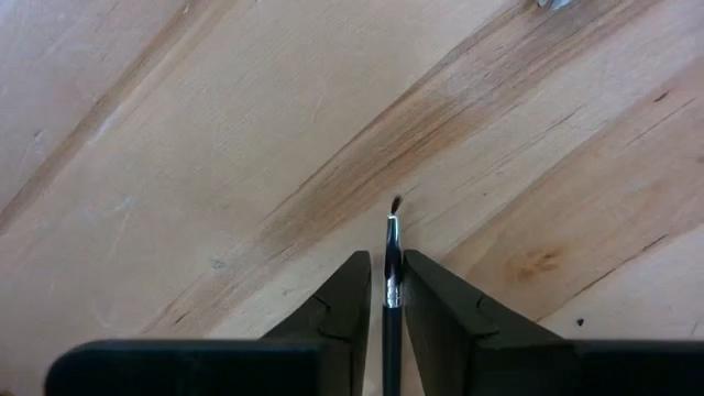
What distance is there between pixel 338,101 and the thin dark brush at pixel 392,274 in centimetres? Tell me briefly. Just about 5.5cm.
Estimate the camera's range to pixel 134,118. (Unit: centimetres) Tell me briefly. I'd estimate 10.3cm.
Estimate the distance from the camera to the thin dark brush at pixel 392,274. (Unit: centimetres) Tell me briefly. Estimated at 11.2cm.
Can you tell if pixel 284,325 is more than 4.7cm away from the camera? Reply YES or NO. YES.
Need depth of pixel 235,218 from the camera. (Unit: centimetres) Tell me briefly. About 11.1cm.
What depth does the camera see pixel 180,56 at in centimetres? Tell me briefly. Around 9.7cm.
Give me the range from the camera to pixel 338,101. (Unit: centimetres) Tell me briefly. 9.9cm or so.
